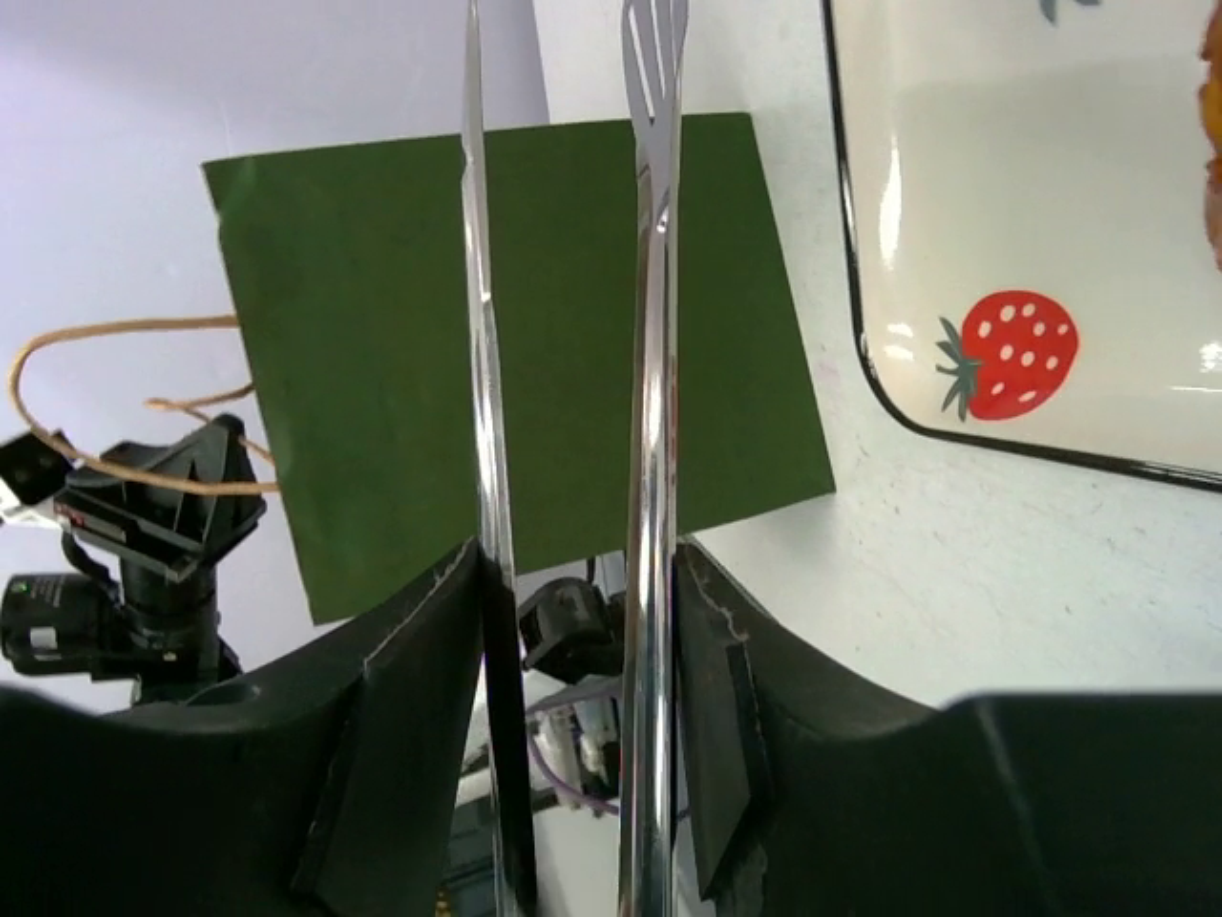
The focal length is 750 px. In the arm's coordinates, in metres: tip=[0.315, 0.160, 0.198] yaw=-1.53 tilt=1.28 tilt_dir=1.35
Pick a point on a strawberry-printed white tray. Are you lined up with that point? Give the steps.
Strawberry-printed white tray: at (1024, 148)
Spot straight below the gripper: right of the image
Error right in the image ≈ -0.094 m
Error up in the image ≈ 0.045 m
Image right, in the arm's axes = (cos(yaw), sin(yaw)) = (cos(-1.53), sin(-1.53)) = (0.041, -0.999)
Image up, in the arm's axes = (-sin(yaw), cos(yaw)) = (0.999, 0.041)
Move = error right × image right + error up × image up = -0.094 × (0.041, -0.999) + 0.045 × (0.999, 0.041) = (0.041, 0.096) m
New position = tip + move = (0.315, 0.160) + (0.041, 0.096) = (0.356, 0.256) m
Length of the move = √(0.041² + 0.096²) = 0.104 m
Lined up (within 0.02 m)? 0.104 ≥ 0.02, so no
